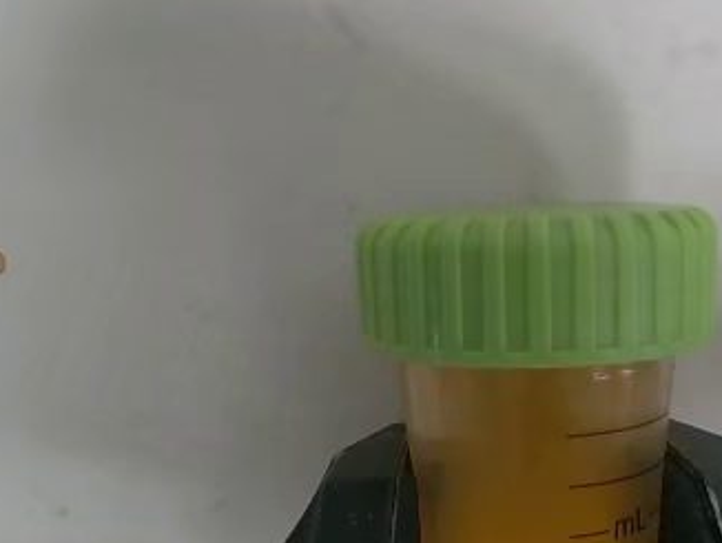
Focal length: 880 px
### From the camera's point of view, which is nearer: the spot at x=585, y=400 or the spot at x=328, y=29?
The spot at x=585, y=400

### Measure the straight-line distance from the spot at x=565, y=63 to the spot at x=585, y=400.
3.8 cm

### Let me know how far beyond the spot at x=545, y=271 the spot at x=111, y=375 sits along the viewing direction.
3.2 cm

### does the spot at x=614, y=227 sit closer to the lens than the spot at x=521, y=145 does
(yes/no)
Yes

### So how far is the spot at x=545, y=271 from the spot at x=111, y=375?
5.7 cm

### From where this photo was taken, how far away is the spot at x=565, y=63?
9.4 cm

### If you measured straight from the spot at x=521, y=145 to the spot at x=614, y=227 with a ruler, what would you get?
2.4 cm

